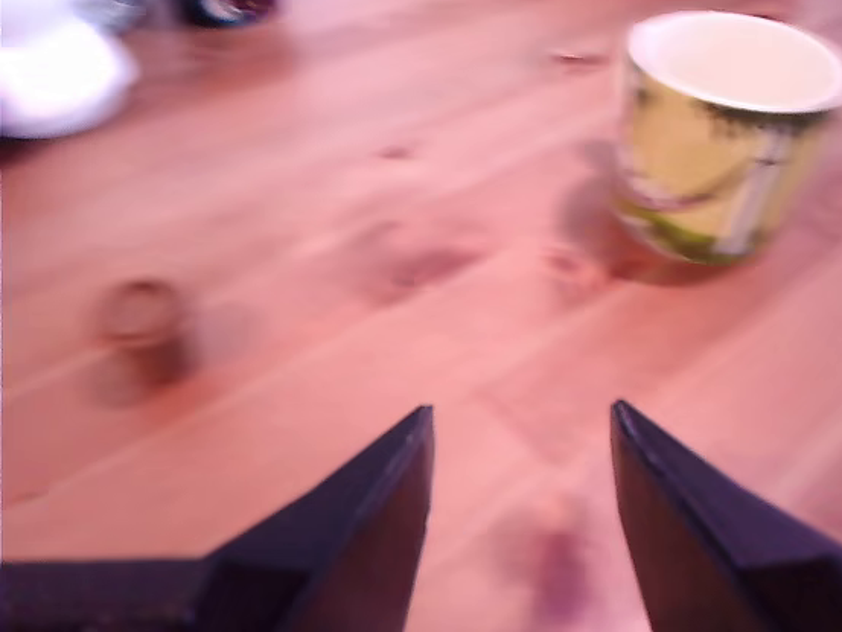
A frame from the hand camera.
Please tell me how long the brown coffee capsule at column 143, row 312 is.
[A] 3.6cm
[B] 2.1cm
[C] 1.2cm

[A]

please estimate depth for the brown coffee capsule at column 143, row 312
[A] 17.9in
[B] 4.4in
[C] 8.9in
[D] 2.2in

[C]

